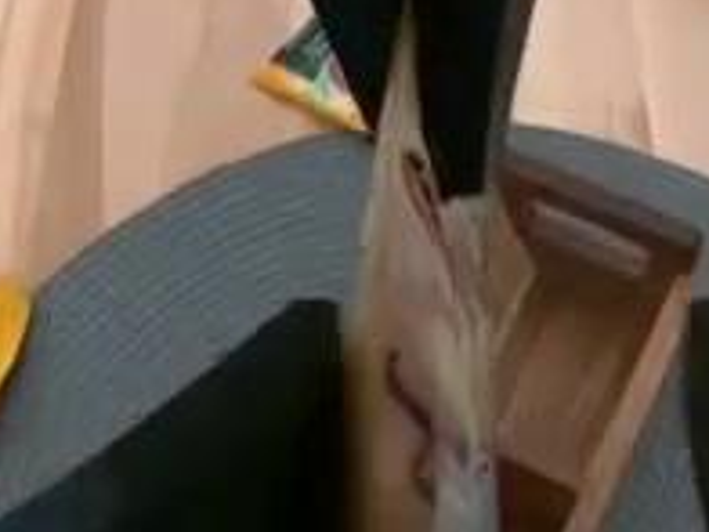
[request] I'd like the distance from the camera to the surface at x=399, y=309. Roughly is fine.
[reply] 102 mm
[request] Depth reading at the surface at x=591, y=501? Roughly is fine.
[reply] 329 mm
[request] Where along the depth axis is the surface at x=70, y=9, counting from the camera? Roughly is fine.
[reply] 489 mm
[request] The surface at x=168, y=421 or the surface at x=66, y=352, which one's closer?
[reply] The surface at x=168, y=421
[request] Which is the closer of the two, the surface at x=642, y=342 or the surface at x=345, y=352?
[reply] The surface at x=345, y=352
